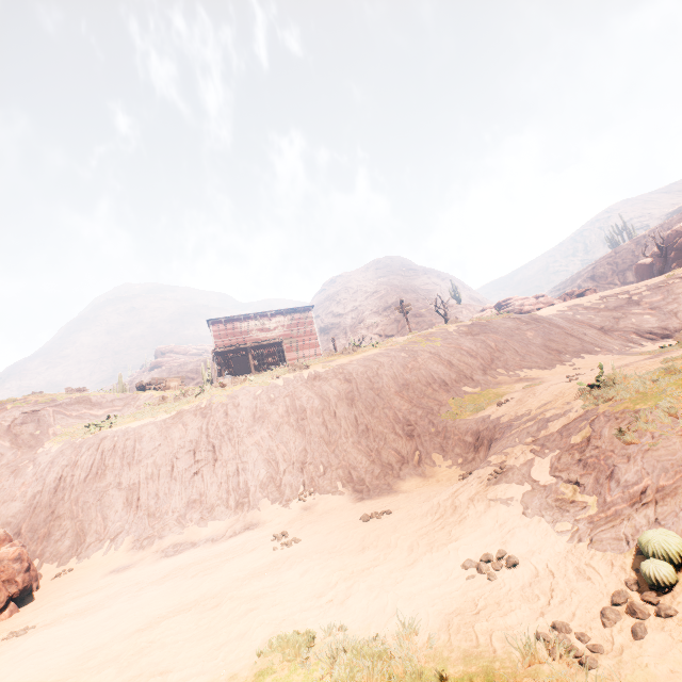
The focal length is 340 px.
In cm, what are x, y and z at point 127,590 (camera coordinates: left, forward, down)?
(484, 773, 566)

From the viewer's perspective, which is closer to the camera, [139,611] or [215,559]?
[139,611]

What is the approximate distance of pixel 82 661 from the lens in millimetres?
5051

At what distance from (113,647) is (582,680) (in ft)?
20.5

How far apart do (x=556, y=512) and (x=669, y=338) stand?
76.0 ft

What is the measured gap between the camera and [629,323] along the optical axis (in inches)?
931

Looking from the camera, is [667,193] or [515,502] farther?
[667,193]

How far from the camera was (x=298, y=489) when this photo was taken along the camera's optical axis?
12125 millimetres

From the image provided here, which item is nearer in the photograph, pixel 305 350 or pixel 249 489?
pixel 249 489

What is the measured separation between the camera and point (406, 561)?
563cm

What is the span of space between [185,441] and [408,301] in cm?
5110

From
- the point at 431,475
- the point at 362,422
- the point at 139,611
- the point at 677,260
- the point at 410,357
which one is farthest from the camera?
the point at 677,260

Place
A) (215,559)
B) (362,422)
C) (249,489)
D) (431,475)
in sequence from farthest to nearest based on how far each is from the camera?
1. (362,422)
2. (249,489)
3. (431,475)
4. (215,559)

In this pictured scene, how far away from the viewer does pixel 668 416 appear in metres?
4.69

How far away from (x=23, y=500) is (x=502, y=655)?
17787 mm

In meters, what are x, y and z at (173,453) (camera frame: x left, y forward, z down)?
(6.78, 13.77, 4.54)

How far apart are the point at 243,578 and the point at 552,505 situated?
579 centimetres

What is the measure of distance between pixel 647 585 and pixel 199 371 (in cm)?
6437

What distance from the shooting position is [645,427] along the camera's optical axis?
4.73 m

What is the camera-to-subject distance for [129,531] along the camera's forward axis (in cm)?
1178

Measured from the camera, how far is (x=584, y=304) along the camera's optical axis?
28.6 metres

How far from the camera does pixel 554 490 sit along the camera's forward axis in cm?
556

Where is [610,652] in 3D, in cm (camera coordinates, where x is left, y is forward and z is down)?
(-232, 294, 268)
